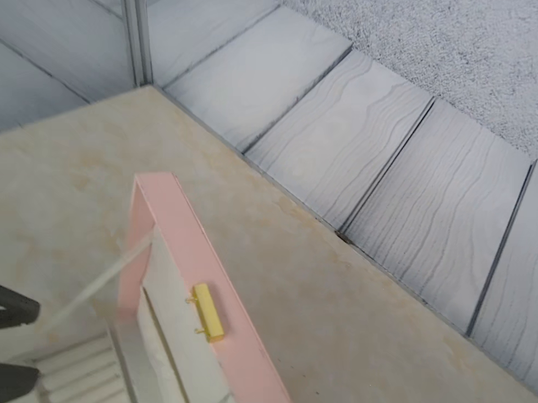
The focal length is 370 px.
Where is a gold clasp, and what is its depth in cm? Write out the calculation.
Position in the image: (208, 313)
Opposite edges: (194, 286), (213, 341)
Size in the image = sqrt((213 - 194)^2 + (341 - 286)^2) = 58 px
Physical size ≈ 3.2 cm
Depth = focal length * physical size / size in the image = 370 * 3.2 / 58 = 20.4 cm
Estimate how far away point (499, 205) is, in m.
0.512
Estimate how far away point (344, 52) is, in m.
0.579
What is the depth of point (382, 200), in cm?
54.1
